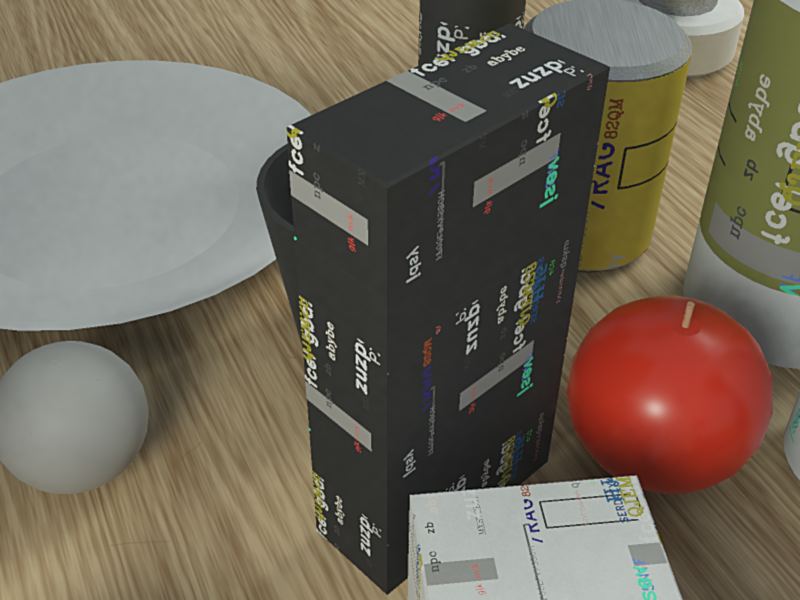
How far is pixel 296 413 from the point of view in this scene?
42.1 centimetres

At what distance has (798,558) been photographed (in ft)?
1.21

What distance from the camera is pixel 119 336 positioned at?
0.46 metres

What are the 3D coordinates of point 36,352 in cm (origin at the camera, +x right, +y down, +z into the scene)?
(-13.2, 1.9, 37.0)

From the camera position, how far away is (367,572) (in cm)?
35.9

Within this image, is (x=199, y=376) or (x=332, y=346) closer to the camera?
(x=332, y=346)

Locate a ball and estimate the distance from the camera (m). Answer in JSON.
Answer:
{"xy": [70, 417], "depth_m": 0.354}

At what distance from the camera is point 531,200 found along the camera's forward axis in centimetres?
29.4

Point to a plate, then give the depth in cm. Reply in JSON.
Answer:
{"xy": [131, 189], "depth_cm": 53.6}

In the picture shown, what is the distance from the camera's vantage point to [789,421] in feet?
1.32

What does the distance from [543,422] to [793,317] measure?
12.7 centimetres

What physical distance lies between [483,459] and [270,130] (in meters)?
0.27

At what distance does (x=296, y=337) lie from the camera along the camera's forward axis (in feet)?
1.50

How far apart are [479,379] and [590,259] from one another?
0.575 feet

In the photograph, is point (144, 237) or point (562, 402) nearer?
point (562, 402)

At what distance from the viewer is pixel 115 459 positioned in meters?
0.37

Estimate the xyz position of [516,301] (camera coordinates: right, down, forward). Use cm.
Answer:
(3.6, 0.0, 31.8)

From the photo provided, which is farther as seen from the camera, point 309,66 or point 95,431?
point 309,66

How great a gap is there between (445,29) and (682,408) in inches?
9.29
